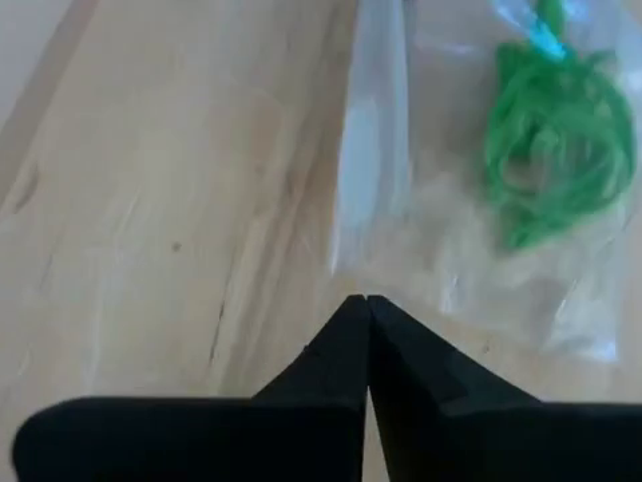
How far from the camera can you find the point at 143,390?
0.14 m

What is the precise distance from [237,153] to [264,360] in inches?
2.98

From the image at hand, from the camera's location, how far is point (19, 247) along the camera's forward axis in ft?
0.49

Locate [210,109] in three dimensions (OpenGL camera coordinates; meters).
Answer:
(-0.043, 0.051, -0.167)

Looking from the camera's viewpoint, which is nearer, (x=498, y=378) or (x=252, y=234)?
(x=498, y=378)

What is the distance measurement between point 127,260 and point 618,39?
0.711 ft

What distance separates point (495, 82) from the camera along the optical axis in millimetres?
176

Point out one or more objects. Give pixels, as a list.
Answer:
- clear plastic bag [516,268]

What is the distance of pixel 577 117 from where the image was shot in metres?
0.15

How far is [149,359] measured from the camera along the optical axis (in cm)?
13.9

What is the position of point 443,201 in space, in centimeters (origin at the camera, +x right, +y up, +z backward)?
(4.5, 1.4, -15.9)

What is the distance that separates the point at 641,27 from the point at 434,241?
0.14 meters

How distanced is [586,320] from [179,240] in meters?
0.14

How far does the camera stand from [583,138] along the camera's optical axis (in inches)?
5.88

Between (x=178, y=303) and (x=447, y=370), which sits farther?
(x=178, y=303)

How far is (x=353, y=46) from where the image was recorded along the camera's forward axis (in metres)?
0.18

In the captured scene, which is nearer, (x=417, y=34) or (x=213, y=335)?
(x=213, y=335)

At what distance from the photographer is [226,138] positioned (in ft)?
0.54
